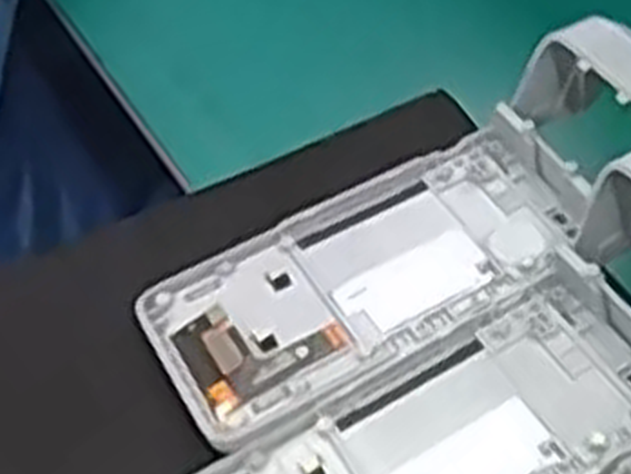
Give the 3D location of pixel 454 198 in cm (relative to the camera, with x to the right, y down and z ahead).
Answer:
(5.4, -1.5, 49.7)

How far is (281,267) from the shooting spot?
1.604 feet

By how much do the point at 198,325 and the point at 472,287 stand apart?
101mm

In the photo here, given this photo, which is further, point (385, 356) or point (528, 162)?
point (528, 162)

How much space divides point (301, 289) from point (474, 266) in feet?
0.212

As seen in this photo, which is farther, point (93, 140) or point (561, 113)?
point (93, 140)

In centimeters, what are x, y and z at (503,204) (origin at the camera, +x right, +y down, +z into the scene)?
(7.3, -1.2, 49.1)

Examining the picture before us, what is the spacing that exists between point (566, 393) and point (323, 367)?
3.40 inches

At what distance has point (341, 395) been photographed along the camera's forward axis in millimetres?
445

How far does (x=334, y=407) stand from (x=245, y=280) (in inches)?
2.67

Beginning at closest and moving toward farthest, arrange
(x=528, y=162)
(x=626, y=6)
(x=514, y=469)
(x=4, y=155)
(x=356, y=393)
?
(x=514, y=469), (x=356, y=393), (x=528, y=162), (x=626, y=6), (x=4, y=155)

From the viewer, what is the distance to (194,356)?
0.469 m

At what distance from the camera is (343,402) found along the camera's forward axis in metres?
0.444

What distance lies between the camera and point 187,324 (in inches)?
18.78

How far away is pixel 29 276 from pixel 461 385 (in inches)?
6.83

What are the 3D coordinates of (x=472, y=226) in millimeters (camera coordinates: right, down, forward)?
(60, -4, 486)

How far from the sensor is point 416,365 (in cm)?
44.7

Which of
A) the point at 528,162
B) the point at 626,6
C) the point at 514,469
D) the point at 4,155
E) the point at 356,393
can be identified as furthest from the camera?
the point at 4,155

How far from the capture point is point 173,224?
50.4 cm

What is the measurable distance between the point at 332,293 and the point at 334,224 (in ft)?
0.115

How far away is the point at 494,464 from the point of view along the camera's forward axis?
40.9 cm

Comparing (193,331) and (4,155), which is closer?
(193,331)

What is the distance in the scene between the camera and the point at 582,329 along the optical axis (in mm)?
441
